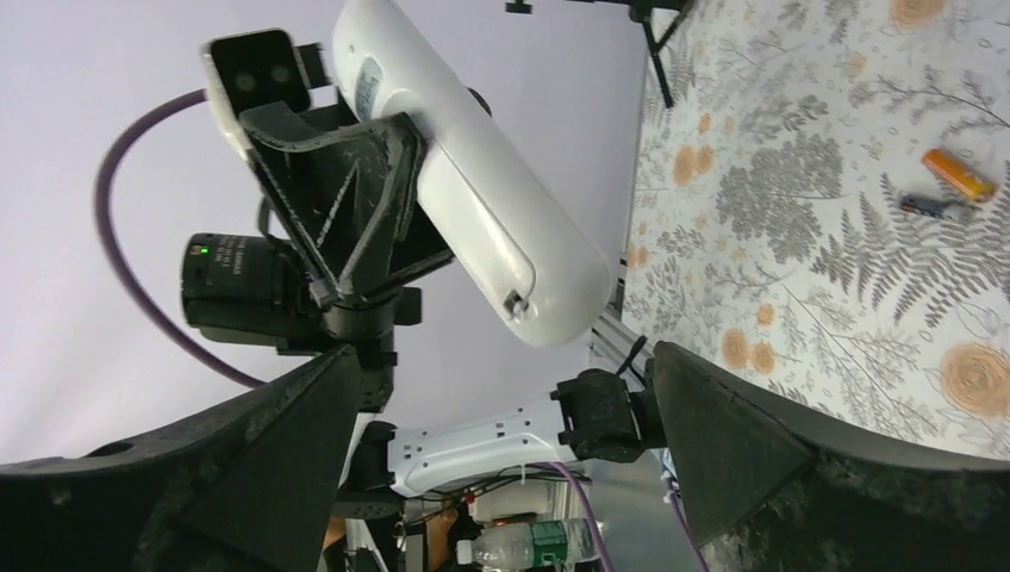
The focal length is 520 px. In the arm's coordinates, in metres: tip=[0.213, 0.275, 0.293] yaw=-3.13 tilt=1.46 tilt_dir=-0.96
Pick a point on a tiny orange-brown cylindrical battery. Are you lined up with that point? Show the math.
Tiny orange-brown cylindrical battery: pixel (941, 163)
Going straight down, the gripper lands: right of the image
Offset right in the image ~ -0.092 m
Offset up in the image ~ 0.105 m
Image right, in the arm's axes = (cos(yaw), sin(yaw)) = (cos(-3.13), sin(-3.13)) = (-1.000, -0.012)
Image up, in the arm's axes = (-sin(yaw), cos(yaw)) = (0.012, -1.000)
Move = offset right * image right + offset up * image up = -0.092 * (-1.000, -0.012) + 0.105 * (0.012, -1.000) = (0.093, -0.104) m
Goal = tip + move = (0.213, 0.275) + (0.093, -0.104) = (0.306, 0.171) m
Length of the move = sqrt(0.093**2 + (-0.104)**2) = 0.140 m
Lined up (within 0.02 m)? 0.140 >= 0.02, so no
